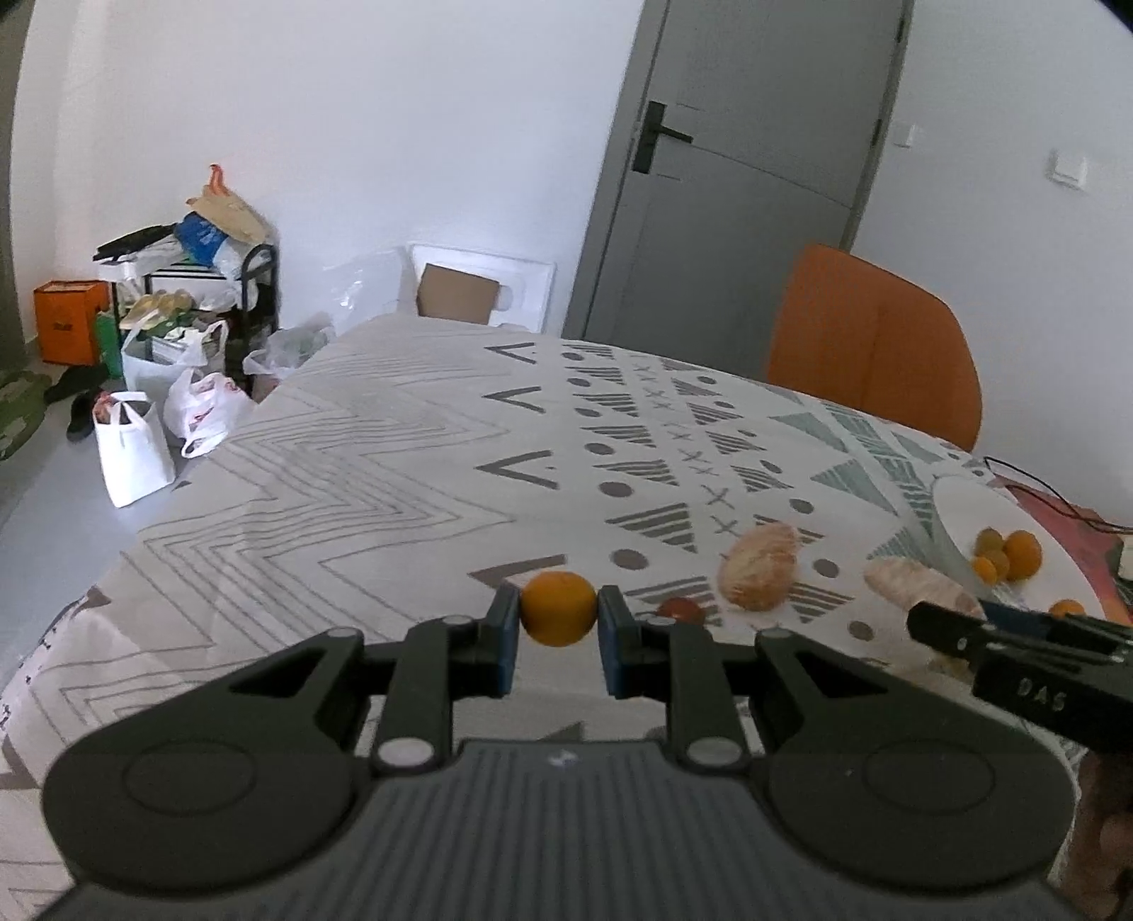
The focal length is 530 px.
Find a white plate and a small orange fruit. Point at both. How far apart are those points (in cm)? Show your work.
White plate: at (965, 506), depth ≈ 34.1 cm
Small orange fruit: at (556, 602), depth ≈ 13.2 cm
Gap in the image plane ≈ 33.3 cm
Depth gap = 34.1 − 13.2 = 20.9 cm
Total distance = √(gap in the image plane² + depth gap²) = √(33.3² + 20.9²) = 39.3 cm
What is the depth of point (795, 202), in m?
1.449
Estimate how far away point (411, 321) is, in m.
0.450
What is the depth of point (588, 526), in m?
0.264
